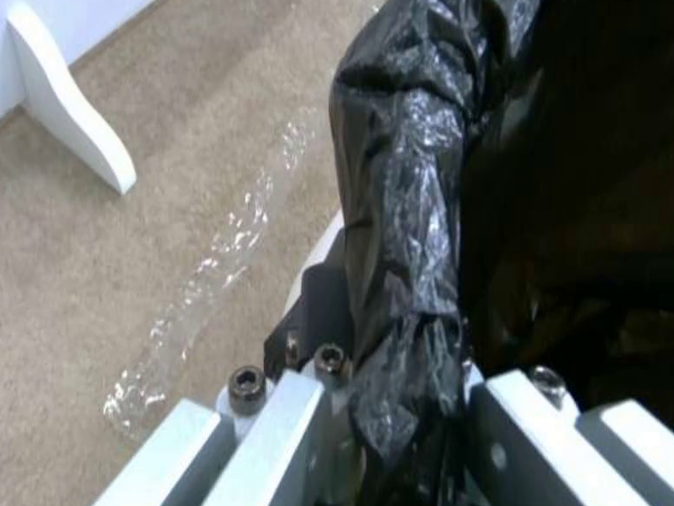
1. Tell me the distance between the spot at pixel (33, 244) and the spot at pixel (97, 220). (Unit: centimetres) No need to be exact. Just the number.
6
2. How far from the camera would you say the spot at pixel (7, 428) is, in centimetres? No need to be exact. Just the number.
36
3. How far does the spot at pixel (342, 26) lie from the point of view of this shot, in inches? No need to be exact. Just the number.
30
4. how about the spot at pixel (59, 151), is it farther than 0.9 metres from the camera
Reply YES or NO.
NO
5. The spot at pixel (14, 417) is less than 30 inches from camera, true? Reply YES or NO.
YES
